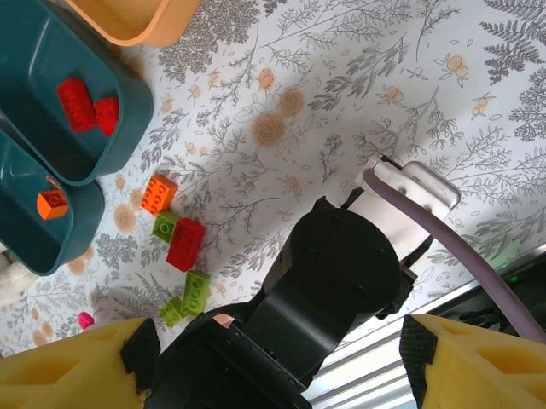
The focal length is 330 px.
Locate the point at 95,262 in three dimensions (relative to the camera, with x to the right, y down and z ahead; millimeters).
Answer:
(-289, 93, 529)

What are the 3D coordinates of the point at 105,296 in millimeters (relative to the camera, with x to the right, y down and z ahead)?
(-276, 149, 536)

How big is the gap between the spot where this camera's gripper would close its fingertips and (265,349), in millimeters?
83

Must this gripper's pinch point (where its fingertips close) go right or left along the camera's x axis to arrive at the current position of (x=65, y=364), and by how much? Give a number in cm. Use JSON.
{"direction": "left", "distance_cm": 4.5}

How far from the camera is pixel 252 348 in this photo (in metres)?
0.175

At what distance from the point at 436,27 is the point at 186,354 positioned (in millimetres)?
334

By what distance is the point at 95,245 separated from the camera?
1.713 ft

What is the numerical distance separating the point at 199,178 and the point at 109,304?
28.3 centimetres

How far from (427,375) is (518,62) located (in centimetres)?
31.3

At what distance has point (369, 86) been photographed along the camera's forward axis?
1.085 feet

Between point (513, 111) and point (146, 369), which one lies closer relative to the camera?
point (146, 369)

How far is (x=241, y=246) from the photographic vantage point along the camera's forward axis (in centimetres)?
42.2

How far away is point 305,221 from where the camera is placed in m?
0.162

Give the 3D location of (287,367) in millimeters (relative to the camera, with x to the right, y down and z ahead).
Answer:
(6, 81, 164)

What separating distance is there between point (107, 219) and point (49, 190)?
0.401 feet

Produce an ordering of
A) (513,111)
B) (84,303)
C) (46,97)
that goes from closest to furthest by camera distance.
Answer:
(513,111)
(46,97)
(84,303)

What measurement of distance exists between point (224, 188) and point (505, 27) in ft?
1.051

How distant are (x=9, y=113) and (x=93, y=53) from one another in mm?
185

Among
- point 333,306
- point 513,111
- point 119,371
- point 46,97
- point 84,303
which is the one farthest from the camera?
point 84,303

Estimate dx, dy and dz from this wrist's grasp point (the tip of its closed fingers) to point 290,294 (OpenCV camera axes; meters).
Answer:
(0.005, 0.002, 0.045)

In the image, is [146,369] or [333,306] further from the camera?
[333,306]

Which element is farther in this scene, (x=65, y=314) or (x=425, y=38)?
(x=65, y=314)

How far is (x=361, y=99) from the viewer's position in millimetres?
336

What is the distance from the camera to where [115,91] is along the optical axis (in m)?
0.445

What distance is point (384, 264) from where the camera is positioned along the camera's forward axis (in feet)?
0.522

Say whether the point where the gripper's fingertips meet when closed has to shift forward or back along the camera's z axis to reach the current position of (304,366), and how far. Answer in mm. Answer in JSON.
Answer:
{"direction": "forward", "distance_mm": 62}

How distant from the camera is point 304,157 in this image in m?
0.369
